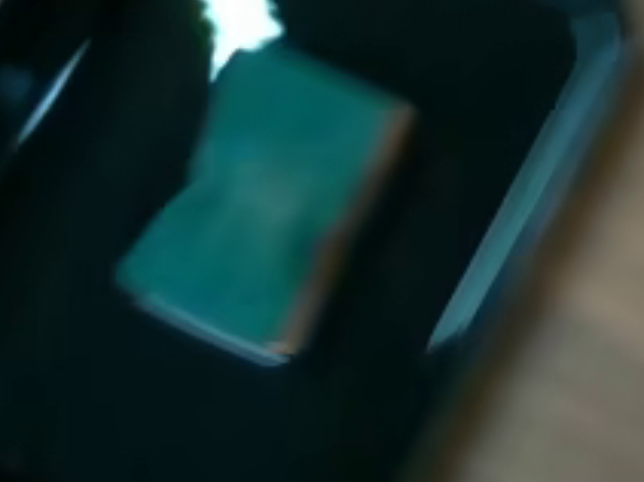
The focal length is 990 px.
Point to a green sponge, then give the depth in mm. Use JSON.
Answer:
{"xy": [276, 202], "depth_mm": 333}

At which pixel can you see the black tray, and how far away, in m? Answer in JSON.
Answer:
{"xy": [41, 276], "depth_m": 0.379}

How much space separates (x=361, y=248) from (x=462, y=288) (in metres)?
0.038

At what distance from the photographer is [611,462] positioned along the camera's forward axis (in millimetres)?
331

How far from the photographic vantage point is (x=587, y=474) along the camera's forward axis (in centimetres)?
33.2

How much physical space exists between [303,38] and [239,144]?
0.179 feet

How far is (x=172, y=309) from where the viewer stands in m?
0.341

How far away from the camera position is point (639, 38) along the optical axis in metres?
0.344

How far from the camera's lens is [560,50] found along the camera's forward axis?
0.345 m

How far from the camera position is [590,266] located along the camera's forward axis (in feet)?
1.116

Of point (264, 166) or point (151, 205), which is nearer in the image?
point (264, 166)

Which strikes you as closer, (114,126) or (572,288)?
(572,288)

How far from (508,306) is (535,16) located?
0.105 meters

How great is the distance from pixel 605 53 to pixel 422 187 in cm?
8.2

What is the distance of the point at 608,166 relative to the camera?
342mm

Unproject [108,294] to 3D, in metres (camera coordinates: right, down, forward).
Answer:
(-0.071, 0.018, 0.373)

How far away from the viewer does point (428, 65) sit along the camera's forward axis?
0.356 metres

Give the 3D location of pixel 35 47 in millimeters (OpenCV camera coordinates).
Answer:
(-98, -69, 377)

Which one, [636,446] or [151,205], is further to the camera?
[151,205]
